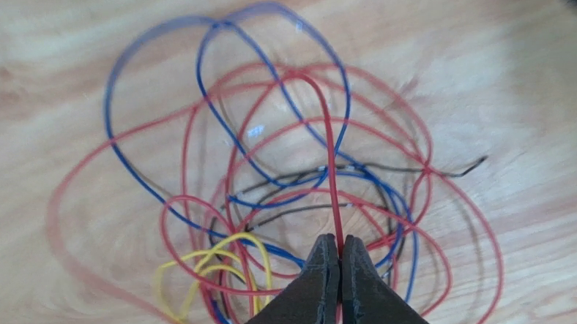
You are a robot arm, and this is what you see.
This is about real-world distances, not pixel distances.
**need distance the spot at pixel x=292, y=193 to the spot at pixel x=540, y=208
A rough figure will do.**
Around 12 cm

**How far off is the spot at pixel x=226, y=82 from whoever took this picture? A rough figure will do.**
Around 24 cm

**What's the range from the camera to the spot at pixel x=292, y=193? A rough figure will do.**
Around 24 cm

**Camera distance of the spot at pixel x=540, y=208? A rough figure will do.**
Around 23 cm

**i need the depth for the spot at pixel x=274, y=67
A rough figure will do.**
Around 23 cm

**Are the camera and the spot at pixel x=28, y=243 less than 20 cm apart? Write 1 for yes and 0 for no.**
0

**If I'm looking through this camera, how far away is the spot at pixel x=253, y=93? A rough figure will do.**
Around 24 cm

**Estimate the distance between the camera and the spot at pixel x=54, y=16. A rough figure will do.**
Around 24 cm

